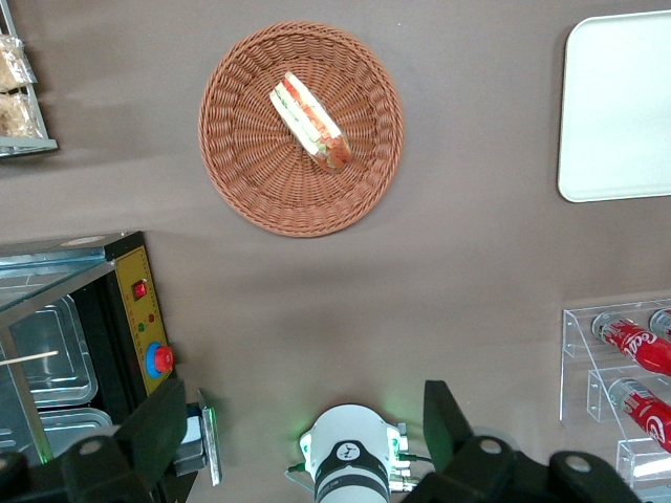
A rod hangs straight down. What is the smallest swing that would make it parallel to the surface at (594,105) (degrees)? Around 90 deg.
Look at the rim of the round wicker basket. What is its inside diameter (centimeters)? Around 27.5 centimeters.
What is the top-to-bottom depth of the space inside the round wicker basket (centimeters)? Around 4.4 centimeters.
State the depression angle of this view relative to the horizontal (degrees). Around 76 deg.
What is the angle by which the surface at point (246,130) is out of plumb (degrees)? Around 88 deg.
